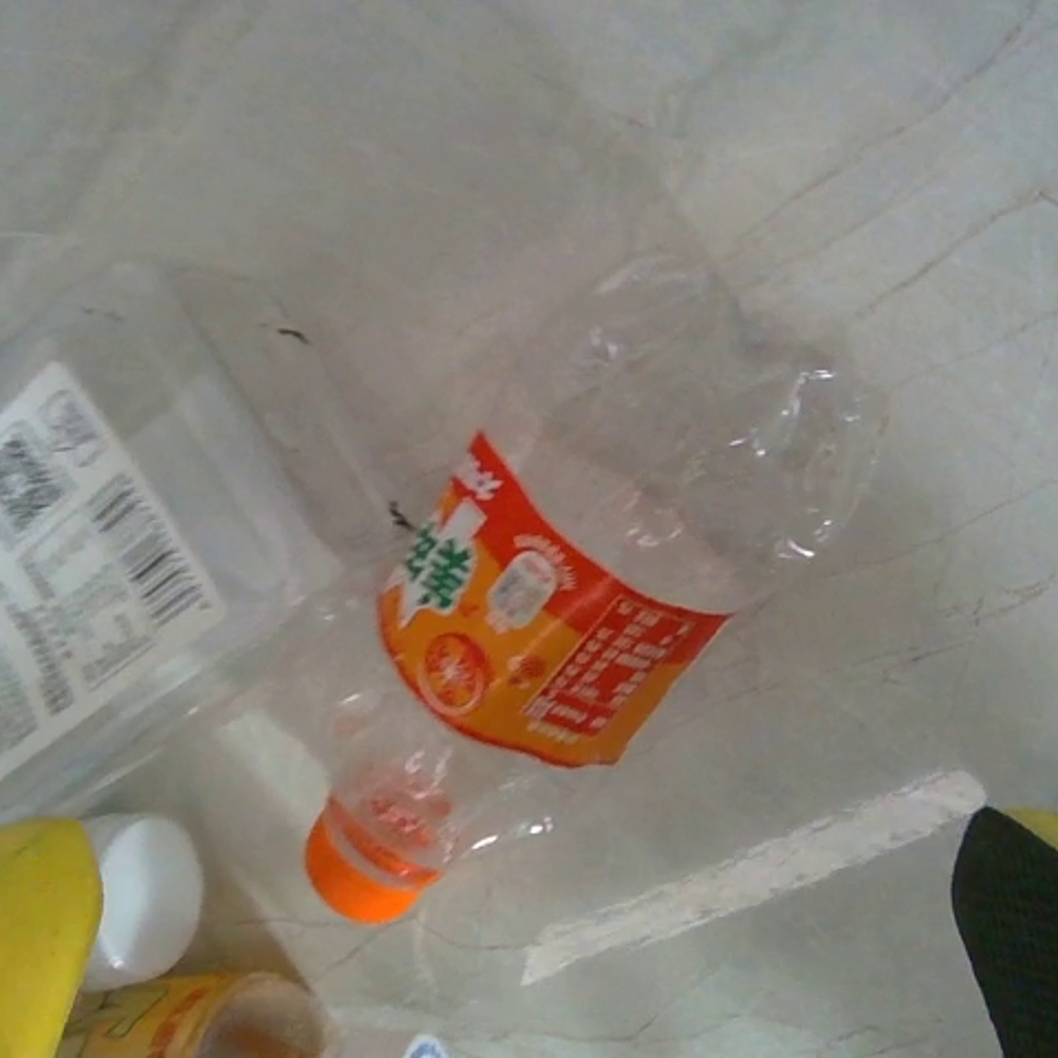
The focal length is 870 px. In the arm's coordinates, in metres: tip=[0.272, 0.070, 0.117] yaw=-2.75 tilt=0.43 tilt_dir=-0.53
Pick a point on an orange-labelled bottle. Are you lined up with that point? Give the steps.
Orange-labelled bottle: pixel (567, 594)
Going straight down, the gripper lands at: (616, 694)
Gap right in the image ≈ -0.006 m
Gap up in the image ≈ 0.020 m
Image right, in the arm's axes = (cos(yaw), sin(yaw)) = (cos(-2.75), sin(-2.75)) = (-0.924, -0.382)
Image up, in the arm's axes = (-sin(yaw), cos(yaw)) = (0.382, -0.924)
Move = gap right × image right + gap up × image up = -0.006 × (-0.924, -0.382) + 0.020 × (0.382, -0.924) = (0.013, -0.016) m
Goal = tip + move = (0.272, 0.070) + (0.013, -0.016) = (0.285, 0.054) m
Length of the move = √(0.013² + (-0.016)²) = 0.021 m
Lined up (within 0.02 m)? 0.021 ≥ 0.02, so no
